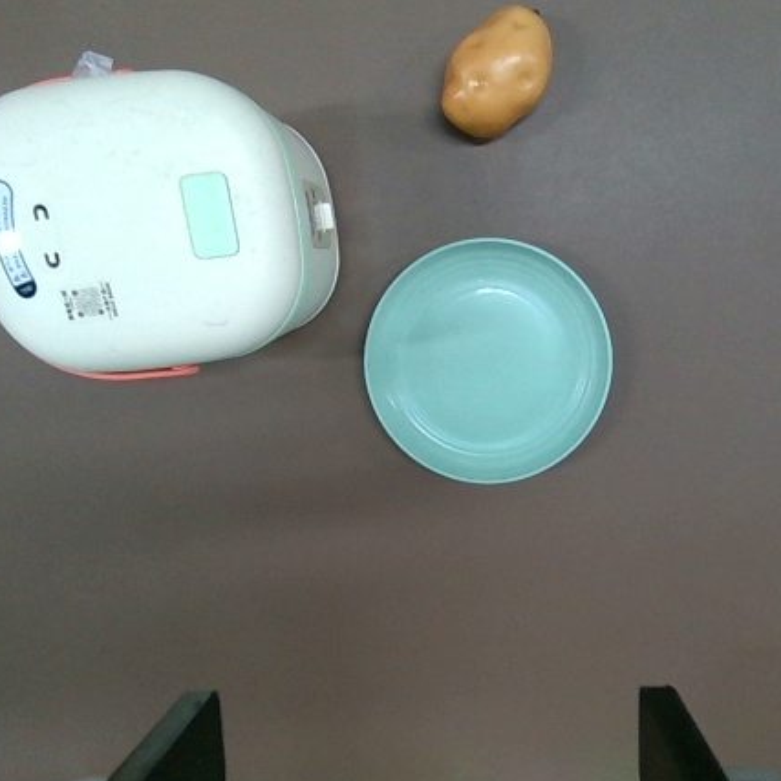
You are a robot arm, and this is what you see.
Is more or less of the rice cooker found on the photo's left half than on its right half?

more

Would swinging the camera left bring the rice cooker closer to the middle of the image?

yes

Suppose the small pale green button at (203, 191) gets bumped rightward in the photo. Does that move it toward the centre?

yes

